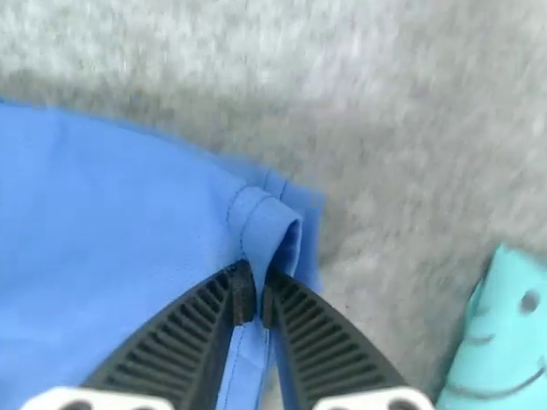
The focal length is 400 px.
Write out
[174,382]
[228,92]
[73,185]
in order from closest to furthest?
[174,382] < [73,185] < [228,92]

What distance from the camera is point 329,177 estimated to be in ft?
0.648

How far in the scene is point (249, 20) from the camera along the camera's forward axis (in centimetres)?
19.1

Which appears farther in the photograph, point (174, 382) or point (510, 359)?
point (510, 359)

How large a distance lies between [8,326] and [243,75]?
0.506ft

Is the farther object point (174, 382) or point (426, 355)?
point (426, 355)

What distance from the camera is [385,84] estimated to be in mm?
197

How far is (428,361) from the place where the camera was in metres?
0.206

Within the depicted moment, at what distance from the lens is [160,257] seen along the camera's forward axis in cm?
17.8

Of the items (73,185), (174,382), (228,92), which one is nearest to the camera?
(174,382)

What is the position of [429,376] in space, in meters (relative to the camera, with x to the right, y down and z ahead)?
(0.081, 0.089, 0.207)

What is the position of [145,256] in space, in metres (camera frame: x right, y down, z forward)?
(-0.056, 0.023, 0.178)

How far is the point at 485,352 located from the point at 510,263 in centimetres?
4.4

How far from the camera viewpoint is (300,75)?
0.637ft

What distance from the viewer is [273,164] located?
0.196 meters

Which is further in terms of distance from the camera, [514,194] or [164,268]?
[514,194]

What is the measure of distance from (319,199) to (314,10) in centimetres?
9.0

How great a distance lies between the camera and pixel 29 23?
7.24 inches

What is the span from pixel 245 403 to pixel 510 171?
0.571 ft

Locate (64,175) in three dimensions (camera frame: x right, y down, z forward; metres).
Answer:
(-0.087, -0.012, 0.170)

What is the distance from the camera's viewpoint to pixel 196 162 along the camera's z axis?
17.0 centimetres

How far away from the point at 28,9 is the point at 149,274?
13.2cm
